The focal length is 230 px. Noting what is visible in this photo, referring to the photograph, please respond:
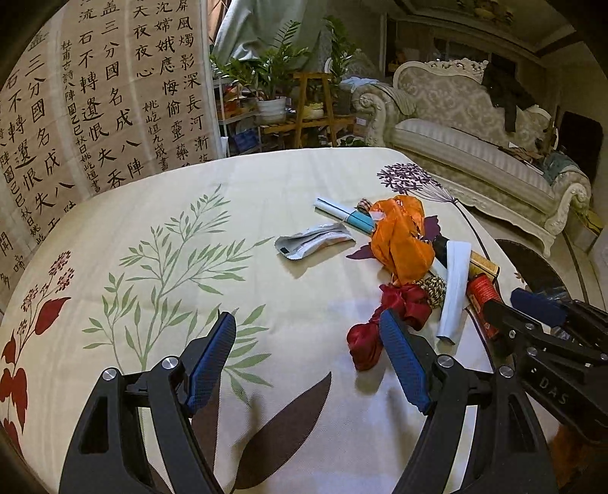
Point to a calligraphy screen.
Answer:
(94, 95)

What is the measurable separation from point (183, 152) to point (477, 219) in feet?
5.830

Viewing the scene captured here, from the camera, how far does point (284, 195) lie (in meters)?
0.280

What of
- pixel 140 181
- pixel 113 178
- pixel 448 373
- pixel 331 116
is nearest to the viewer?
pixel 448 373

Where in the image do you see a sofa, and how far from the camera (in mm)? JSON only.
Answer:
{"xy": [475, 125], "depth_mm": 1334}

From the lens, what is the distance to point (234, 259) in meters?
0.202

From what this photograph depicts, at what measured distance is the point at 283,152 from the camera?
389 millimetres

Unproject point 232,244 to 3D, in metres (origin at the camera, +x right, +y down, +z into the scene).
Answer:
(-0.071, -0.011, 0.217)

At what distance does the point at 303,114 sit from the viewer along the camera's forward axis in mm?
1081

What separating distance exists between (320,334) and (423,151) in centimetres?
153.7

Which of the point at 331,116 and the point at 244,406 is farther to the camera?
the point at 331,116

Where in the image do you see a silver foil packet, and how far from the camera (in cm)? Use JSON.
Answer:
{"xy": [311, 241], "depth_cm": 20.1}

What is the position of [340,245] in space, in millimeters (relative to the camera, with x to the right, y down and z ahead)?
(31, -9, 212)

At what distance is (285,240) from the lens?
0.206m

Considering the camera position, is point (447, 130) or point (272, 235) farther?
point (447, 130)

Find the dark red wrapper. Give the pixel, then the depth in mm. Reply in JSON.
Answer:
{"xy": [364, 347], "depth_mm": 122}

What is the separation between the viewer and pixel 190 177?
337mm

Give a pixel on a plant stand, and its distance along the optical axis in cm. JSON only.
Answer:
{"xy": [311, 106], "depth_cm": 107.1}

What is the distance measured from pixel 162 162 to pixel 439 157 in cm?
153.8

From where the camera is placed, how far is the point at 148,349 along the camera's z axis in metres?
0.135

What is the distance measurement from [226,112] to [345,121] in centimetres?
67.8

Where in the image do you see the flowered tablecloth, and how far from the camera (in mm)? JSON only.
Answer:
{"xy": [170, 266], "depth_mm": 195}

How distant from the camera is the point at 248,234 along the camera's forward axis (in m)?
0.227
